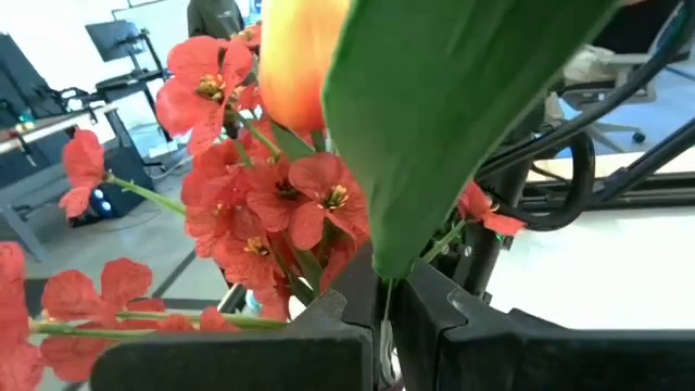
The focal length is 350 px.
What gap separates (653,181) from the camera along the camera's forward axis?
0.523 m

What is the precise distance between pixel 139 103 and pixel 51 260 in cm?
180.6

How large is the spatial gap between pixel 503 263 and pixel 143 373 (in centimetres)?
49.0

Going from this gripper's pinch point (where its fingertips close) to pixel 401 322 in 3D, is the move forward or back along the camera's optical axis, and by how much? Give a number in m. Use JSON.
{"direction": "back", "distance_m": 0.026}

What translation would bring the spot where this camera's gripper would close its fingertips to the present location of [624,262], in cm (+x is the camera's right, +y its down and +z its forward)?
(32.5, 5.8, 31.5)

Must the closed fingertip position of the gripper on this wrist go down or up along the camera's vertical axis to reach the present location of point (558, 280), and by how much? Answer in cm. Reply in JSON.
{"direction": "down", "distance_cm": 8.0}

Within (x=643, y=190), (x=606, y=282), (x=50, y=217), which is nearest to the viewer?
(x=606, y=282)

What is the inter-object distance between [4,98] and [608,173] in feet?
12.582

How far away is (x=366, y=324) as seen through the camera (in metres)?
0.060

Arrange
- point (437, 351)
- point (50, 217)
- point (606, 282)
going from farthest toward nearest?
point (50, 217)
point (606, 282)
point (437, 351)

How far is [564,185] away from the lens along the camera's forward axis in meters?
0.554

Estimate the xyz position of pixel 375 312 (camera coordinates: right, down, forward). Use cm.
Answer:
(0.5, 2.1, 6.6)

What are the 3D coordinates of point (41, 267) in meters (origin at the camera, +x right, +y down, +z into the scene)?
(-2.110, 0.469, 2.375)

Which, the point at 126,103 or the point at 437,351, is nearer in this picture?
the point at 437,351

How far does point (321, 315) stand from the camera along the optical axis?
0.207ft

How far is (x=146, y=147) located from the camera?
3587 mm

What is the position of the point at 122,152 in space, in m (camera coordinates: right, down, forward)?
(-1.954, -0.397, 2.982)

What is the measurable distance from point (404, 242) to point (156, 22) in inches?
169.62

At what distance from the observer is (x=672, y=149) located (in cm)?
45.8

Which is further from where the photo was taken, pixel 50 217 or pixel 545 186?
pixel 50 217

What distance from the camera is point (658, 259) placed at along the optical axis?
41.8 cm

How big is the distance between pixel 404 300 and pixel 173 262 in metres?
2.375

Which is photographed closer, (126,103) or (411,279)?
(411,279)

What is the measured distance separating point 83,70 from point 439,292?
13.419ft

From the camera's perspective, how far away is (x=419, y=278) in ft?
0.259

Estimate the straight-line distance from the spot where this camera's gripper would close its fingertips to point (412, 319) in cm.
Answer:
3.6

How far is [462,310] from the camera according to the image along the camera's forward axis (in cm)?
6.4
